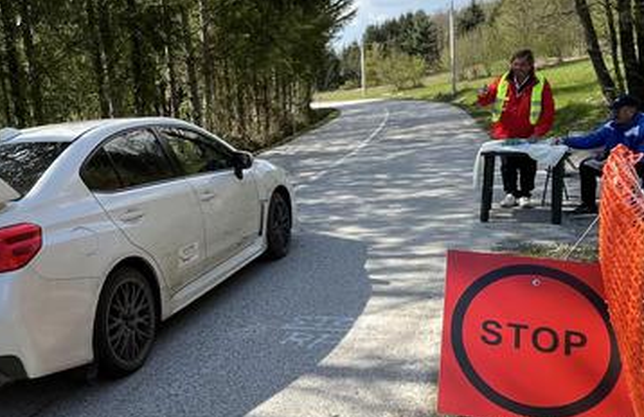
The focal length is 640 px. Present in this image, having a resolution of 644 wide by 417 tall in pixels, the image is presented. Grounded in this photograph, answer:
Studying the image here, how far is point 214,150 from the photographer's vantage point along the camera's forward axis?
5.51 m

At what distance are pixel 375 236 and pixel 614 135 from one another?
8.11 feet

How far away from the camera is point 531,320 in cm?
332

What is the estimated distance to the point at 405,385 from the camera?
11.9ft

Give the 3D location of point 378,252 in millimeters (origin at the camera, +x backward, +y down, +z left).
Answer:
(-6506, 448, -531)

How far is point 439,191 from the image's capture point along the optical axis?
982cm

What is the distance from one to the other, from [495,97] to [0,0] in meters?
8.81

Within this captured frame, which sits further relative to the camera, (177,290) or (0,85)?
(0,85)

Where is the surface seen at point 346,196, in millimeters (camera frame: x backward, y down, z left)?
(-9924, -153, -322)

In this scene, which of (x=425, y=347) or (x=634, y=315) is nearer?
(x=634, y=315)

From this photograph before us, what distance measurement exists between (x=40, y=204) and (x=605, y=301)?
9.66ft

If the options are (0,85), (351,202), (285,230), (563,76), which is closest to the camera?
(285,230)

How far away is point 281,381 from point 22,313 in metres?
1.50

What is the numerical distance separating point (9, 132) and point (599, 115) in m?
15.2

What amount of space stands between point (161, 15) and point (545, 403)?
46.7 feet

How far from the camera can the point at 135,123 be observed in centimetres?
467

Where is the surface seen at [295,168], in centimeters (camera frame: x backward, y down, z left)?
(-1461, -87, 63)

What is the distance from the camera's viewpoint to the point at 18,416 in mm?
3333

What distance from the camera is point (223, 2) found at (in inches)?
752

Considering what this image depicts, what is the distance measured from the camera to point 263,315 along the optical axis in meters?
4.79

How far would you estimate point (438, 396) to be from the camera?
3.32m

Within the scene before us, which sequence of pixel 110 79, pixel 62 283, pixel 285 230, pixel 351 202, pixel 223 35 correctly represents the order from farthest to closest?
pixel 223 35
pixel 110 79
pixel 351 202
pixel 285 230
pixel 62 283

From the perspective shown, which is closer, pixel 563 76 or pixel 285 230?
pixel 285 230
